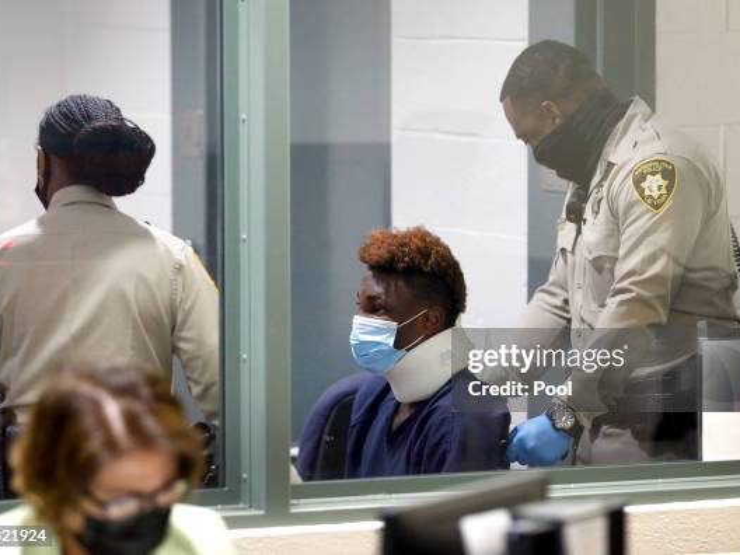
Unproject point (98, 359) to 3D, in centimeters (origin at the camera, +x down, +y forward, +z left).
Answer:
(24, 995, 79)

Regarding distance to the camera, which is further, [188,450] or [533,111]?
[533,111]

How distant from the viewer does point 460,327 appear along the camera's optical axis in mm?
10843

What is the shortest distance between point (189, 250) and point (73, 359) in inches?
22.2

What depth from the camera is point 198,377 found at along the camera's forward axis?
10.4 metres

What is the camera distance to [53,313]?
995 cm

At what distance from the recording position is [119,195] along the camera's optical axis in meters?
10.0

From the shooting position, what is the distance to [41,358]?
32.5 ft

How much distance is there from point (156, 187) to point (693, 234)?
6.75 ft

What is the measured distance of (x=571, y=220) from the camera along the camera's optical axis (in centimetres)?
1095

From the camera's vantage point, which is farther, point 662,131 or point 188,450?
point 662,131

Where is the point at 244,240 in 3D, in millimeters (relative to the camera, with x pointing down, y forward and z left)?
(-114, 10430, 384)

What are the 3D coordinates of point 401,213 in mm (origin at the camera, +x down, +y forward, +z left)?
(-198, 10562, -98)

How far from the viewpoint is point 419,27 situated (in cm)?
1057

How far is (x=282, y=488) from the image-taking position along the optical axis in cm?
1048

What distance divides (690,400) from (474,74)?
1467mm

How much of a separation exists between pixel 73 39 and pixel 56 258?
2.14 ft

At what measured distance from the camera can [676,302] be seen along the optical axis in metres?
11.3

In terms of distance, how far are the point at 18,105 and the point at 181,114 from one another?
58 centimetres

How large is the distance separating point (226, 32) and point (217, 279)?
29.6 inches
